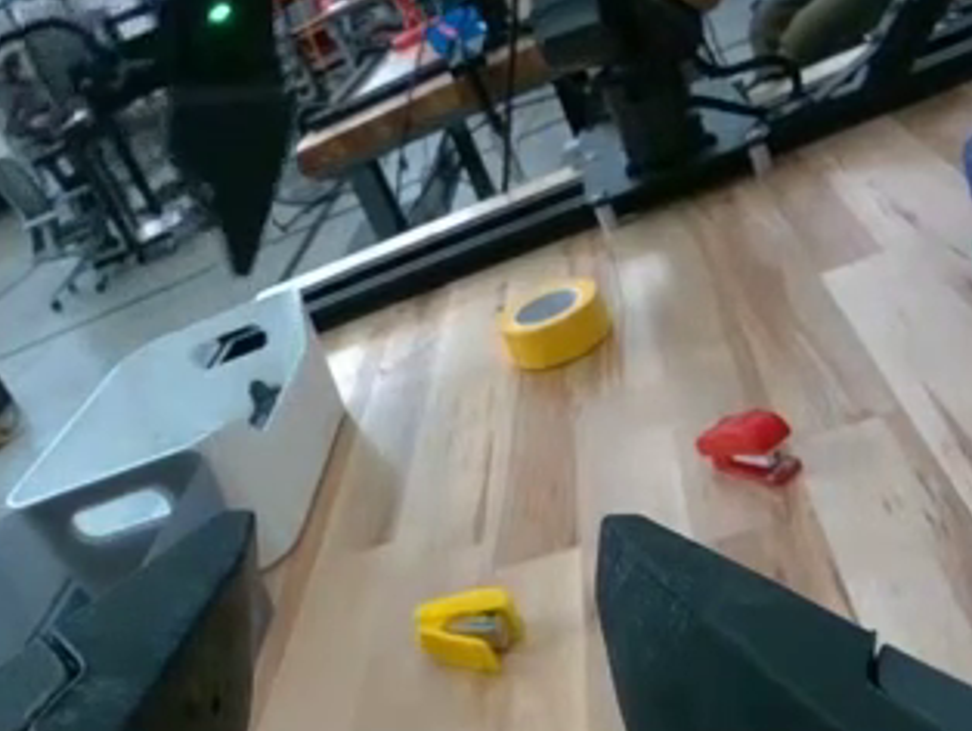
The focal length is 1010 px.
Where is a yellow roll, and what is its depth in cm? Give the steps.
Position in the image: (549, 320)
Edge pixels: (506, 346), (602, 304)
Span in the image = √((602 − 506)² + (346 − 304)²) = 105 px
Actual span ≈ 5.9 cm
Distance = focal length × actual span ÷ span in the image = 1010 × 5.9 ÷ 105 = 56.8 cm
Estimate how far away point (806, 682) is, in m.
0.07
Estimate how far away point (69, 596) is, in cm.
53.5
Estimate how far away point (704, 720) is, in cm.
8.3
